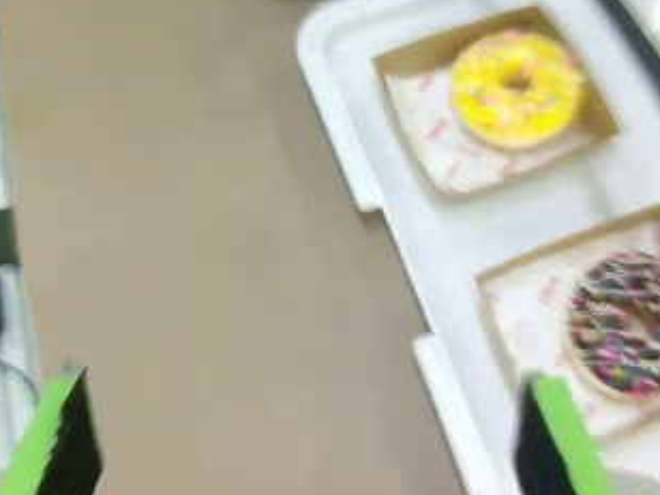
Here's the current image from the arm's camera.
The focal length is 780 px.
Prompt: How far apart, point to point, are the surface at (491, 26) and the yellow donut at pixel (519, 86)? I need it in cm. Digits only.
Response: 6.1

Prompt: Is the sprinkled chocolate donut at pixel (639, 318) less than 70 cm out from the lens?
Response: yep

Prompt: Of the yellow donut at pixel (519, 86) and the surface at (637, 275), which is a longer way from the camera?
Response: yellow donut at pixel (519, 86)

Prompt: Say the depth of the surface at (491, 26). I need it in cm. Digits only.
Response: 56.5

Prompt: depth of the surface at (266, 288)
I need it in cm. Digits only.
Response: 53.4

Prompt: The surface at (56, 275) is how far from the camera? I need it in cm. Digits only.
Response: 55.2

